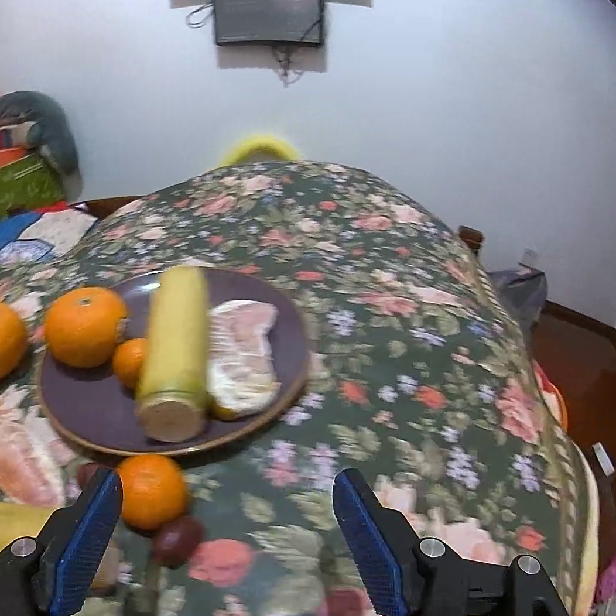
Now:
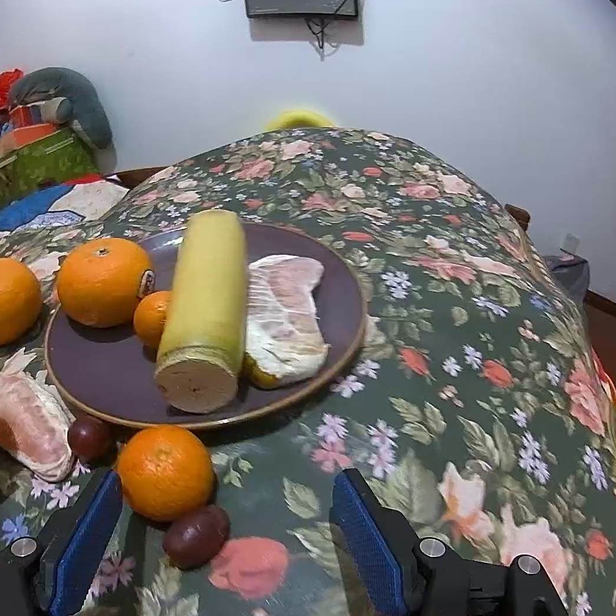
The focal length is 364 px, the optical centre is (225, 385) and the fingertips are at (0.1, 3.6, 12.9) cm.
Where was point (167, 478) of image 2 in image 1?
[150, 495]
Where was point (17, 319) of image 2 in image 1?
[8, 359]
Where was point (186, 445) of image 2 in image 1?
[164, 469]
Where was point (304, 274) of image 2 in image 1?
[259, 319]
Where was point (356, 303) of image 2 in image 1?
[304, 341]
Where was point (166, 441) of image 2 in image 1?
[148, 466]
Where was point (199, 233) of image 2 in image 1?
[170, 290]
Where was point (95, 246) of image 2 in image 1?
[78, 296]
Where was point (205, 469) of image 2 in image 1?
[180, 487]
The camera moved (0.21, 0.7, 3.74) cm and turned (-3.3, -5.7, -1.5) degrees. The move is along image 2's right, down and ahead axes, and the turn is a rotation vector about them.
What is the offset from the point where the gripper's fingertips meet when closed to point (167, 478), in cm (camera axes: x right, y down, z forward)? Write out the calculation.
Same point in image 1: (150, 495)
Lens distortion: too large to triangulate
Depth by eye ≈ 12.1 cm
Right of the camera = (x - centre x) · depth / focal length = (167 - 225) · 12.1 / 364 = -1.9 cm
Down from the camera = (y - centre y) · depth / focal length = (478 - 385) · 12.1 / 364 = 3.1 cm
Offset = (right, down, depth) - fingertips = (-1.9, 3.1, 12.1) - (0.1, 3.6, 12.9) = (-2.0, -0.5, -0.8) cm
Would the fingertips close on that exact spot? maybe
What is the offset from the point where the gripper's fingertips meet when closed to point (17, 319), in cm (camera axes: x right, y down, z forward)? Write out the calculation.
Same point in image 1: (8, 359)
Lens distortion: too large to triangulate
Depth by eye ≈ 21.3 cm
Right of the camera ≈ -14.0 cm
Down from the camera ≈ -4.4 cm
Offset = (right, down, depth) - fingertips = (-14.0, -4.4, 21.3) - (0.1, 3.6, 12.9) = (-14.1, -8.0, 8.4) cm
Would the fingertips close on that exact spot? no
